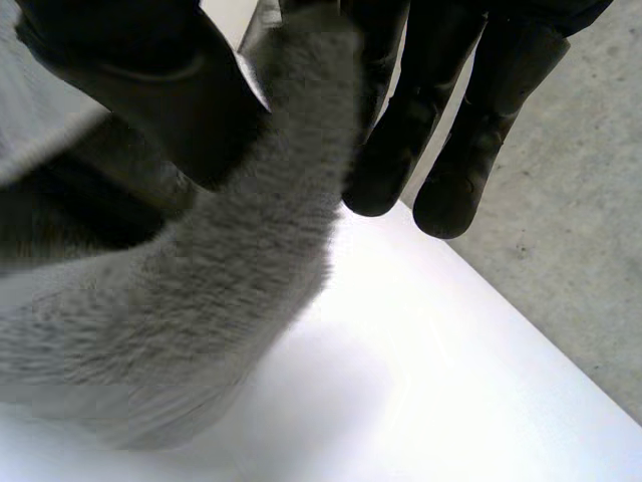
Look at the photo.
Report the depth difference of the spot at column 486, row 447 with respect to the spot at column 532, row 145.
-21.6 cm

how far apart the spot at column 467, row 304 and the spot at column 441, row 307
6.1 cm

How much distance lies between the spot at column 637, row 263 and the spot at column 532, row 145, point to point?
21.7 cm

